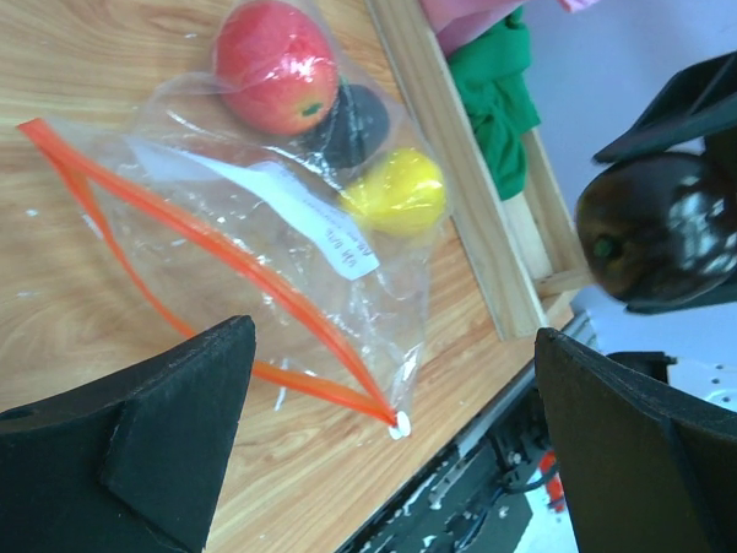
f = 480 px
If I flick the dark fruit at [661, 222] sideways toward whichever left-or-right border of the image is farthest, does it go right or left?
Left.
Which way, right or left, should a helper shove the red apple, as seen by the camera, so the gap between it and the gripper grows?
Left.
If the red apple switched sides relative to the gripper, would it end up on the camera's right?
Yes.
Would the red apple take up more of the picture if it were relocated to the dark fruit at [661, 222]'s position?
Yes.
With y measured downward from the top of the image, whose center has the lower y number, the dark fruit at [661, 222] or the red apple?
The red apple.
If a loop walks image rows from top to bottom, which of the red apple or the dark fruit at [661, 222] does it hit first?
The red apple.
